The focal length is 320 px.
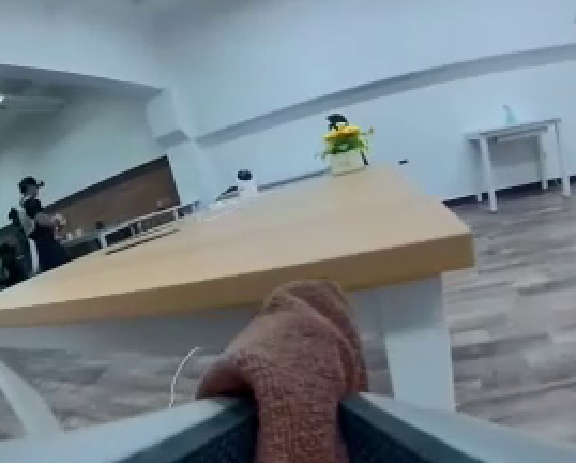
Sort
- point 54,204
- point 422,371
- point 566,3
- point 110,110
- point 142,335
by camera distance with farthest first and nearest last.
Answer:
point 54,204 → point 110,110 → point 566,3 → point 142,335 → point 422,371

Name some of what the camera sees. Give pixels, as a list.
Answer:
- cloth (290, 348)

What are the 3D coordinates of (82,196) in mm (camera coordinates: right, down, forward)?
(-3155, -541, 4535)

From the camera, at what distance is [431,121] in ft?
9.88

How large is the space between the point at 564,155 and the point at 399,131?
5.282ft

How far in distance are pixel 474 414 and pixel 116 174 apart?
4.71m

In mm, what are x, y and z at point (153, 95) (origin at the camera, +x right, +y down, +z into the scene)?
(-1575, -1570, 3470)

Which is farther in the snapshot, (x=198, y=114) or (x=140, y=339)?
(x=198, y=114)

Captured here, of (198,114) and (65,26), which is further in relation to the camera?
(198,114)

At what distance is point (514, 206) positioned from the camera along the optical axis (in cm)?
256.5

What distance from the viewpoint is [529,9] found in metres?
2.34

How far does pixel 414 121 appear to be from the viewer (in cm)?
306.2

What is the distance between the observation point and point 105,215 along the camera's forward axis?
4494 millimetres

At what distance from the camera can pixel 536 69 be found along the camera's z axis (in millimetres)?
2537

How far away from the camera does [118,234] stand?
449.9 cm

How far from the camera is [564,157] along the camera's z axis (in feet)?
7.56

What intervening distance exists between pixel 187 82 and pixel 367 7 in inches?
84.34

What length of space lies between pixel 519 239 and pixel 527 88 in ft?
6.16
